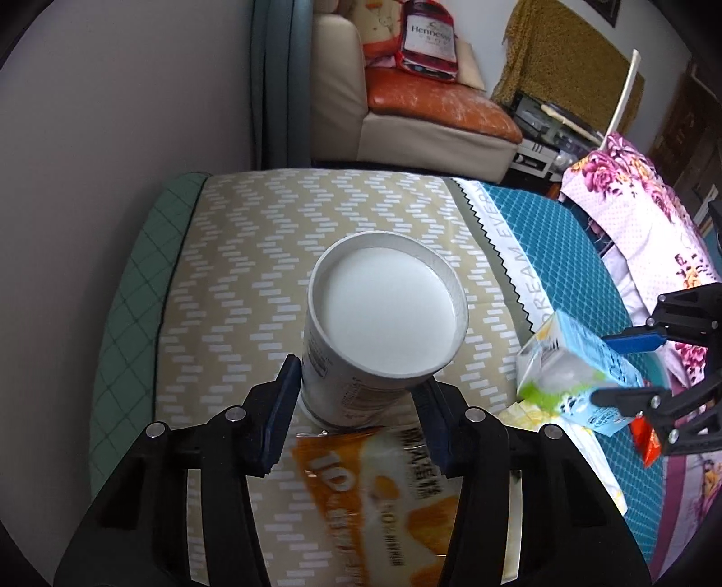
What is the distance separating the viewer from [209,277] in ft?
0.64

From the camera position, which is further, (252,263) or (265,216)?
(265,216)

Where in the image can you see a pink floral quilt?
[641, 217]

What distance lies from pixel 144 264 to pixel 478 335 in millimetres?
286

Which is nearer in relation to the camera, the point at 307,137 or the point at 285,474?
the point at 285,474

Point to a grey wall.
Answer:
(113, 136)

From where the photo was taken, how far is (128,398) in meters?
0.14

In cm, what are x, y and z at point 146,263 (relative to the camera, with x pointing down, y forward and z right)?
(-2.7, 19.5, -18.3)

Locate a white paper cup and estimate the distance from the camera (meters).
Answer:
(384, 316), 0.066 meters

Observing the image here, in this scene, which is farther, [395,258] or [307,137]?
[307,137]

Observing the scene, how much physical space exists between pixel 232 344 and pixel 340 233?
12.7 centimetres

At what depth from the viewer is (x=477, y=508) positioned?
0.04 metres

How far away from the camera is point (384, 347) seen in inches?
2.46

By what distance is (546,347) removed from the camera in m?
0.13

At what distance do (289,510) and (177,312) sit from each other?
6.15 inches

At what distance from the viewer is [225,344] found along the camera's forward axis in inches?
6.71

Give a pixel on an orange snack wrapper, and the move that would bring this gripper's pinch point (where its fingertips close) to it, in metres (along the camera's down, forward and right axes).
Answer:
(384, 488), offset (0.061, -0.018, 0.016)

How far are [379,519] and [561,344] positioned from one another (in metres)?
0.13

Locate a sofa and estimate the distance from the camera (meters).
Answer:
[429,113], 0.753 meters

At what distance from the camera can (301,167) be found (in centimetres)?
87.0

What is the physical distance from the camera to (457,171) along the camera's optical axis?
967 millimetres

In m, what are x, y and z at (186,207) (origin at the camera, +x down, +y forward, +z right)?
(-0.089, 0.236, -0.170)

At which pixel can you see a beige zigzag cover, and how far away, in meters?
(271,253), 0.215 meters
